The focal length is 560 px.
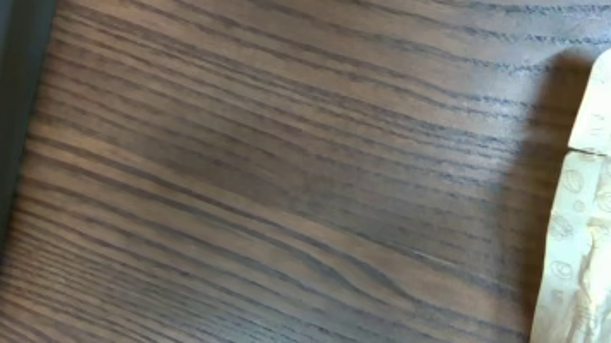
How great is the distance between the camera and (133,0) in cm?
17.8

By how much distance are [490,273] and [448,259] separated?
1.3 cm

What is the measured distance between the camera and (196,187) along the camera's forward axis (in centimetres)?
18.3

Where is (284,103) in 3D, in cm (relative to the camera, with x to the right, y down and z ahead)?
(-0.7, -2.1, 17.5)

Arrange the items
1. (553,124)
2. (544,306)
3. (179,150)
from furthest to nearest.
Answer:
(179,150) → (553,124) → (544,306)

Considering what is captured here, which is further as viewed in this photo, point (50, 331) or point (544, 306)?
point (50, 331)

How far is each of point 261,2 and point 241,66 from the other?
0.020m

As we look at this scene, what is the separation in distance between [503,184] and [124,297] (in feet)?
0.432

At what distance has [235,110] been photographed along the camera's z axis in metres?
0.177

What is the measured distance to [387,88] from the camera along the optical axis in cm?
16.9

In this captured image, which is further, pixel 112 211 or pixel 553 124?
pixel 112 211

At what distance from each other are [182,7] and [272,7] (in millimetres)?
29

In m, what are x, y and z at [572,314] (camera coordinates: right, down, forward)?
(0.064, 0.035, 0.133)

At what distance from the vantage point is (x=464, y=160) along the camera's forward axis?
0.168 meters

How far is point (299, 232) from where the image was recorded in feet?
0.588

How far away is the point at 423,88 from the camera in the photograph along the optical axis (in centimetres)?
16.7

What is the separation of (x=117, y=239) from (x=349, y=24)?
0.345ft

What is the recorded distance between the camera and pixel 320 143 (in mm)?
174

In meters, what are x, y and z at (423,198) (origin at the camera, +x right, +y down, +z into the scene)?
(0.036, 0.008, 0.171)

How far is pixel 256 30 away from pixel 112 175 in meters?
0.069

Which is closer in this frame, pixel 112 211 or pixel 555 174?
pixel 555 174

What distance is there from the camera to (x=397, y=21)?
16.6 centimetres

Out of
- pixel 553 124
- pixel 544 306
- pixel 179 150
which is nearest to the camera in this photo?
pixel 544 306
